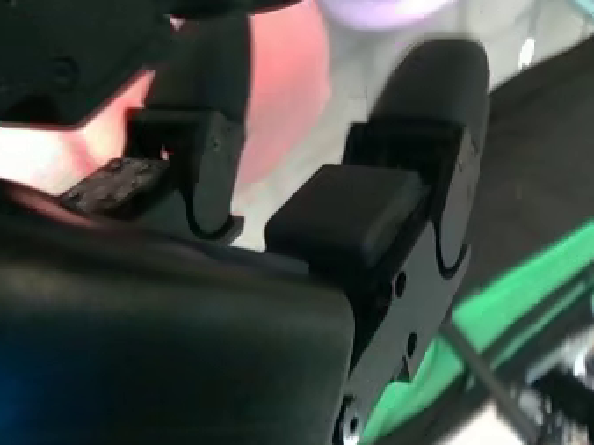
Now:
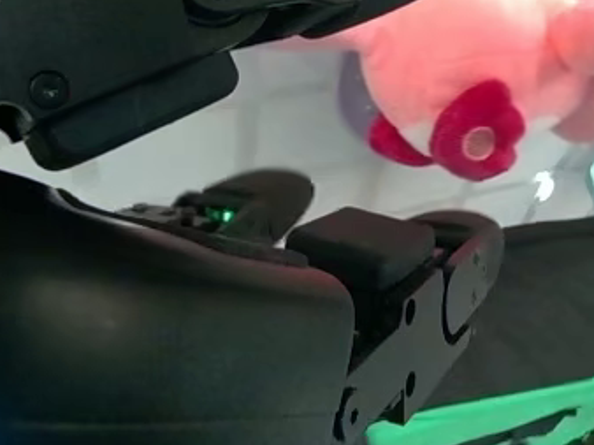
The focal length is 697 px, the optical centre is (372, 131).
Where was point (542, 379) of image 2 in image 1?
[592, 212]
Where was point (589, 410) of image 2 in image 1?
out of view
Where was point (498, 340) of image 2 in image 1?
[539, 193]
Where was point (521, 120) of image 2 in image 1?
moved
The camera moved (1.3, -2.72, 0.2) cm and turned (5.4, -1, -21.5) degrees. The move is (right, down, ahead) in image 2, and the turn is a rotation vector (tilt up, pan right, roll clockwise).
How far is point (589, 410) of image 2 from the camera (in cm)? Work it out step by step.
Same point in image 1: out of view, so can't triangulate
Depth by eye ≈ 120.8 cm
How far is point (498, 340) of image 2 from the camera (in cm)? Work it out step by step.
Same point in image 1: (539, 193)
Lens distortion: small
Without the rotation = (539, 193) rotated by (-5.4, 1, 21.5) degrees = (507, 320)
Disparity in y = 320 - 340 = -20 px
Pixels from centre = 320 - 131 = 189 px
Depth = (focal length * move down - pixels from centre * move ahead) / disparity = (697 * (-2.72) - 189 * 0.2) / (-20) = (-1895.84 - 37.8) / (-20) = -1933.64 / (-20) = 96.7 cm
